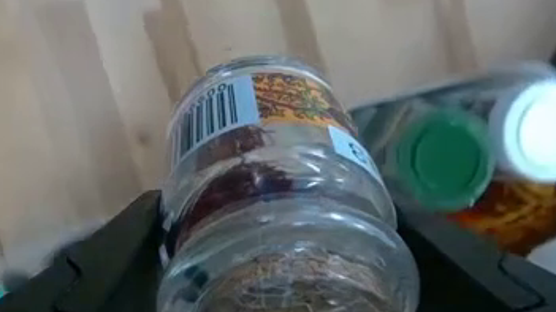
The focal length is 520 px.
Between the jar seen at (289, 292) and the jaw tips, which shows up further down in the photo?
The jar seen at (289, 292).

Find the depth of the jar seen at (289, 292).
6.8 centimeters.

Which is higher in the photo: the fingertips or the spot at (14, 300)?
The fingertips.

